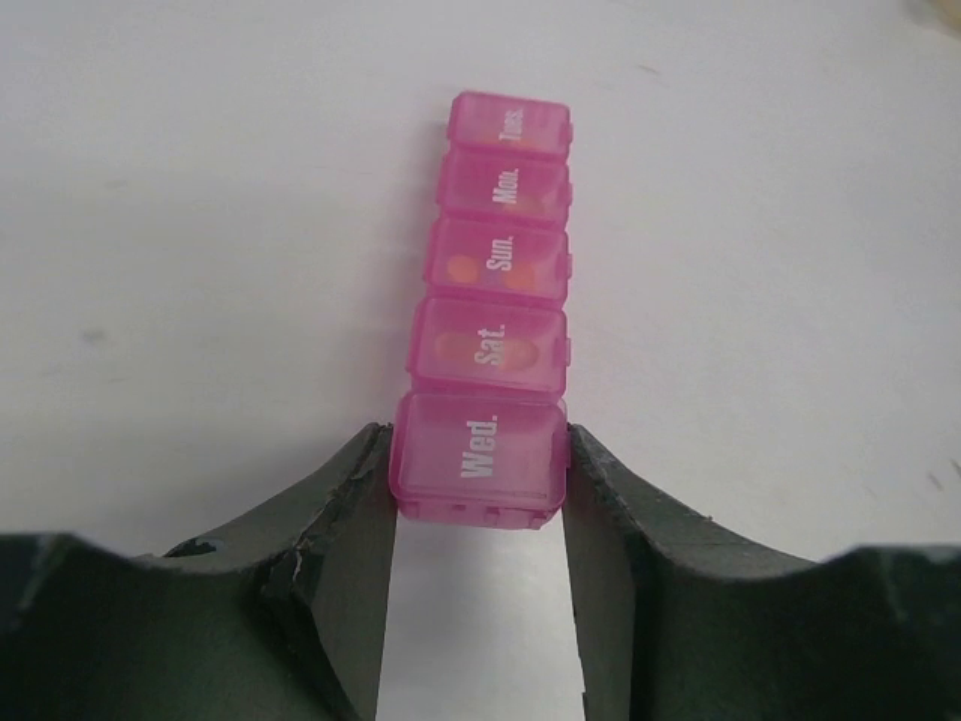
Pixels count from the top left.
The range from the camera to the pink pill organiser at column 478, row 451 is 13.1 centimetres.
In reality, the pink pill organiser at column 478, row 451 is 3.7 centimetres wide.
